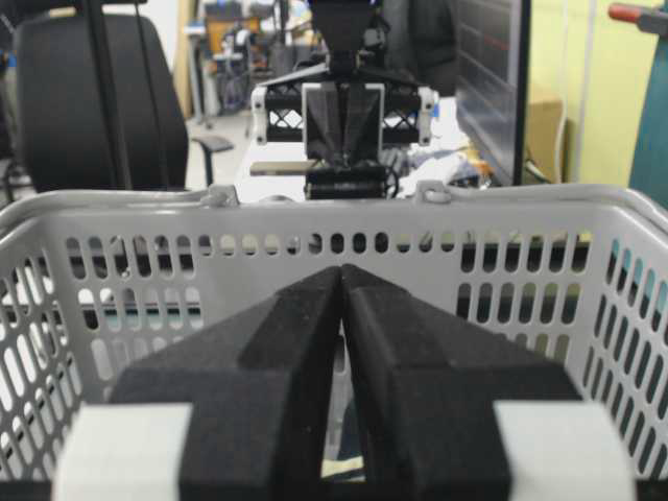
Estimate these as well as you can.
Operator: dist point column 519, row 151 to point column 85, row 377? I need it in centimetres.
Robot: I'd say 78.4 cm.
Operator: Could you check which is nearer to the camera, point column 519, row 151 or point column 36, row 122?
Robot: Point column 519, row 151 is closer to the camera.
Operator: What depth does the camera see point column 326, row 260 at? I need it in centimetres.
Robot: 47.2 cm from the camera.
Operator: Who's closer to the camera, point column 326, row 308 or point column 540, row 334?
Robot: Pretty sure it's point column 326, row 308.
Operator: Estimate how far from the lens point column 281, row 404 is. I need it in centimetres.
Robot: About 8.1 cm from the camera.
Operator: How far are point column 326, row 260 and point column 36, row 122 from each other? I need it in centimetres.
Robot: 138.6 cm
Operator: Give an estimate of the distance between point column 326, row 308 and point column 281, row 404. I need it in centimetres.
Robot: approx 4.1 cm
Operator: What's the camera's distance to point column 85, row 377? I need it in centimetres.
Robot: It's 49.6 cm away.
